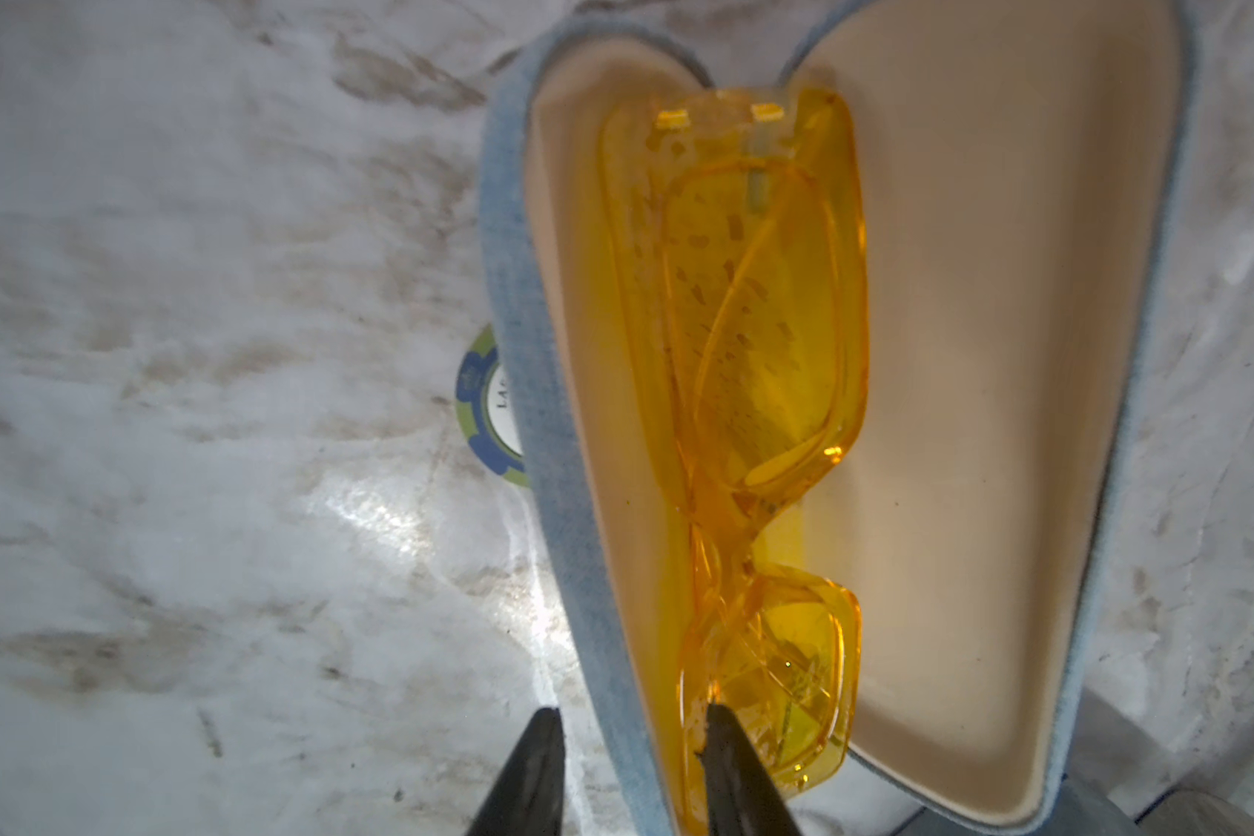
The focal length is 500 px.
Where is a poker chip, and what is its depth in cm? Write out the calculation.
Location: (484, 410)
Opposite edges: (470, 346), (498, 475)
Size in pixels = sqrt((498 - 470)**2 + (475 - 346)**2) = 132 px
Actual size ~ 2.9 cm
Depth = focal length * actual size / size in pixels = 500 * 2.9 / 132 = 11.0 cm
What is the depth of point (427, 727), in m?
0.148
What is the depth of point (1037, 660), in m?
0.095
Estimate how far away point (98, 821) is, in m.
0.152
